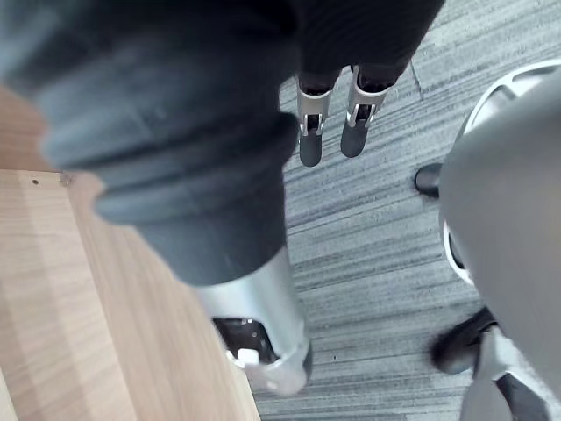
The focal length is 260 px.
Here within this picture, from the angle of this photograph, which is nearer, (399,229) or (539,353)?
(539,353)

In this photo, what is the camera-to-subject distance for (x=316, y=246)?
61.4cm

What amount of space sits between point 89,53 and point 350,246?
1.940 feet

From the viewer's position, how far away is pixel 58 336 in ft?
2.146

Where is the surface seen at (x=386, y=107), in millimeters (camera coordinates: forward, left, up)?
(533, -229, 229)

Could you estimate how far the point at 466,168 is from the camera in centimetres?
10.5

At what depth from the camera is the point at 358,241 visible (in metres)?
0.580

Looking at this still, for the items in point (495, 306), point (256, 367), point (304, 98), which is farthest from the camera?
point (304, 98)

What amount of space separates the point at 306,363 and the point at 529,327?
81mm

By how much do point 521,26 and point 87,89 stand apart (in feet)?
2.296

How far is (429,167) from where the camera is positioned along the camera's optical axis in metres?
0.511

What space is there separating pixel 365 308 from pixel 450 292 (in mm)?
168

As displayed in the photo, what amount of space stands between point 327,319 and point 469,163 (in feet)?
1.895

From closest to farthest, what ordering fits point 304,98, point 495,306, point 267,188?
point 267,188
point 495,306
point 304,98

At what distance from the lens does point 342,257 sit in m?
0.595

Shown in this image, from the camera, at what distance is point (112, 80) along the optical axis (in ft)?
0.117

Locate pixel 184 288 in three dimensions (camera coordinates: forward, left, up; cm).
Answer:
(67.6, 22.3, -17.2)

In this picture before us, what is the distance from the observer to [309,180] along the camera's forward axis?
0.604m

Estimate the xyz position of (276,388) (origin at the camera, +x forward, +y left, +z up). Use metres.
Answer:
(0.108, -0.002, -0.068)

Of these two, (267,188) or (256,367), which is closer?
(267,188)

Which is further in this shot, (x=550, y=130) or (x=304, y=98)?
(x=304, y=98)

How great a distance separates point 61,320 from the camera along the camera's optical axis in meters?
0.669

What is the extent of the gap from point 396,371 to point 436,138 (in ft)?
1.616
